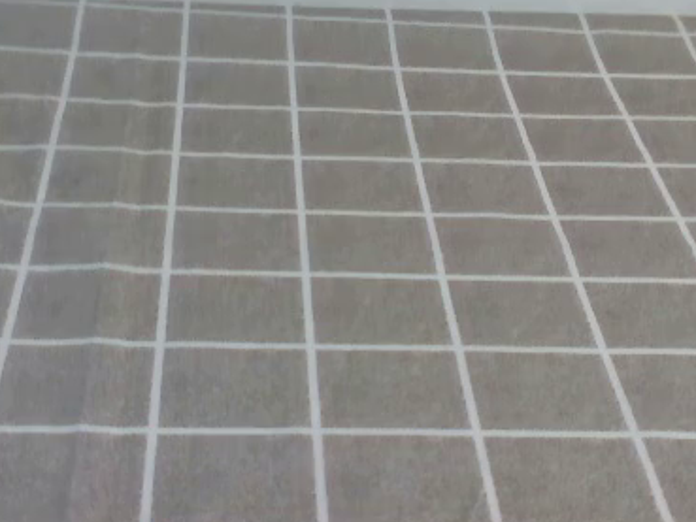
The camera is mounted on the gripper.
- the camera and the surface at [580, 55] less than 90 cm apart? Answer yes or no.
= yes
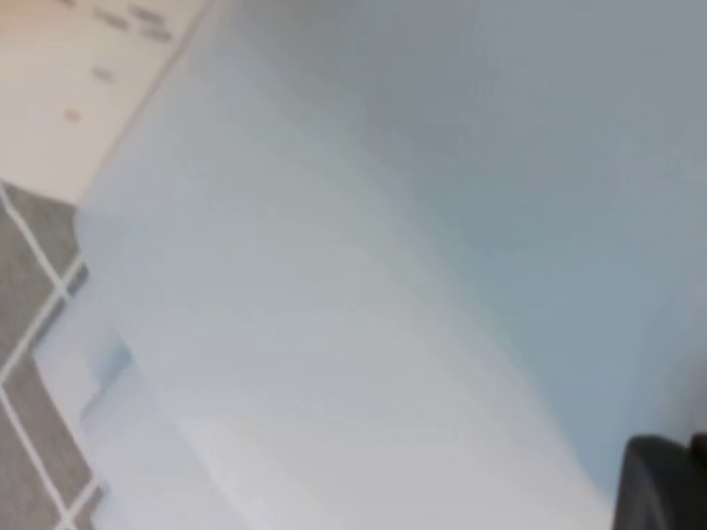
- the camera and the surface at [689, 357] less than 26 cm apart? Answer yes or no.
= yes
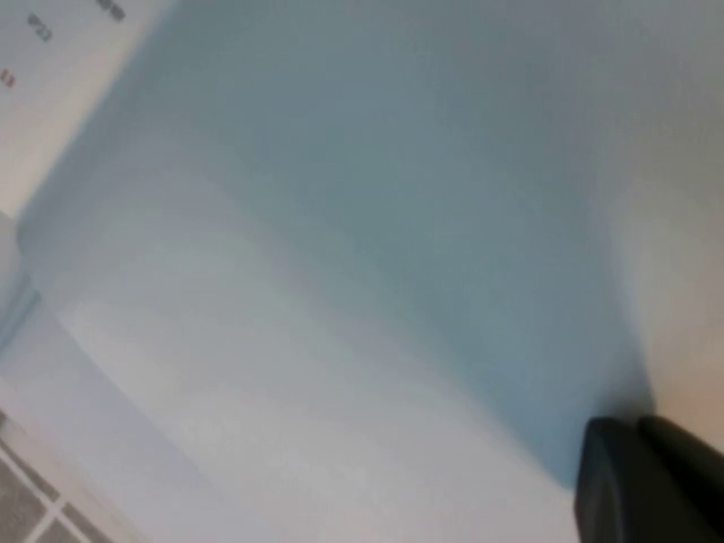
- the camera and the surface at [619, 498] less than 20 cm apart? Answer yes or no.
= yes
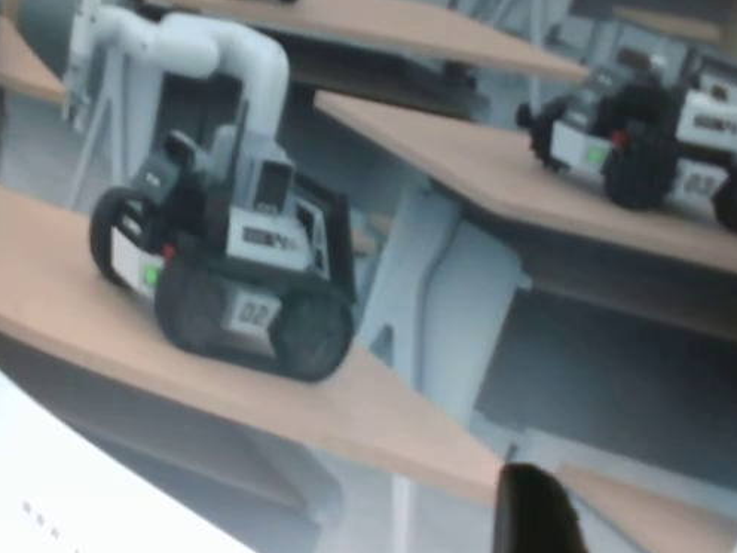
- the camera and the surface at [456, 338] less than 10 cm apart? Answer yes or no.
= no
